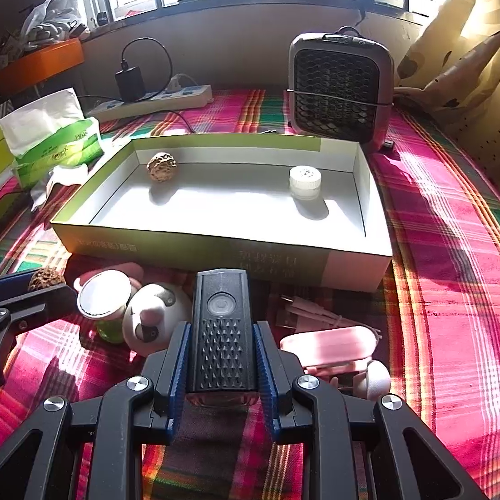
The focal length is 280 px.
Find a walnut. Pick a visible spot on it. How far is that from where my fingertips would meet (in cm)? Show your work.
Where the fingertips would meet: pixel (220, 336), depth: about 12.9 cm
Walnut: pixel (164, 166), depth: about 25.2 cm
Ahead = object depth - fingertip depth = 25.2 - 12.9 = 12.3 cm
Right of the fingertips: about -5.2 cm
Down from the fingertips: about -12.4 cm
Total distance = sqrt(ahead^2 + right^2 + down^2) = sqrt(12.3^2 + (-5.2)^2 + (-12.4)^2) = 18.2 cm
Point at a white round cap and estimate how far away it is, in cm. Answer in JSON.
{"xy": [305, 179], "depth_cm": 21.4}
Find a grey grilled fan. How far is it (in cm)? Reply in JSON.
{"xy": [340, 76], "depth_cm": 21.8}
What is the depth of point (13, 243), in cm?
25.0
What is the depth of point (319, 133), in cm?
27.4
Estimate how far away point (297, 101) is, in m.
0.265
